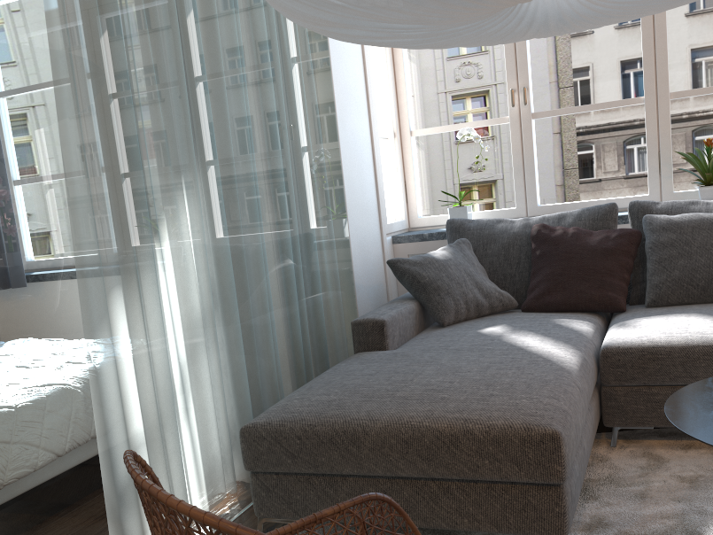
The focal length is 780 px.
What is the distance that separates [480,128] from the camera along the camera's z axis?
202 feet

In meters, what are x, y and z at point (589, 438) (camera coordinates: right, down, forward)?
(0.77, 0.56, 2.57)

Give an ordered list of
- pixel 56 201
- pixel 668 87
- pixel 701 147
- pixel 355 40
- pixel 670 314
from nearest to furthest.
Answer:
pixel 56 201 → pixel 355 40 → pixel 670 314 → pixel 668 87 → pixel 701 147

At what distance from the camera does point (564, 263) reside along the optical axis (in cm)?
359

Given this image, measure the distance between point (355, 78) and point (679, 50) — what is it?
2226 inches

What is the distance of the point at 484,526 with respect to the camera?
212 cm

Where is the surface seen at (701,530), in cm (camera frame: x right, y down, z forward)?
(98, 75, 221)

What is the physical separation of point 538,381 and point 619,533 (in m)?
0.49

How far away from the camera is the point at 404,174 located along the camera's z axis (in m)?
4.69

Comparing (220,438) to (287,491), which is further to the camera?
(220,438)

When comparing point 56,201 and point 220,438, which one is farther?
point 220,438

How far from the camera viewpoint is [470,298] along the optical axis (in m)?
3.56

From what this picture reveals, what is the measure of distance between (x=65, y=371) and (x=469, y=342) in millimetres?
1616

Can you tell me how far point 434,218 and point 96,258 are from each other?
2.80 meters

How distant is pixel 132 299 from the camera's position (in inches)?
87.9

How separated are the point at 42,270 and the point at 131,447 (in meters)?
0.58

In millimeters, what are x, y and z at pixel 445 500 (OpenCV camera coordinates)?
(249, 646, 2147)

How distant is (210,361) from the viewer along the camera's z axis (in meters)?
2.59

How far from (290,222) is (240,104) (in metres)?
0.54

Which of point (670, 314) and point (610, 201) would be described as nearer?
point (670, 314)

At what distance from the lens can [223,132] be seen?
2785 millimetres

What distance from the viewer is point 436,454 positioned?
2119 millimetres

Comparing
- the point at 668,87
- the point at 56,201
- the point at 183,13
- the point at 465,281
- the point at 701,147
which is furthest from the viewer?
the point at 701,147
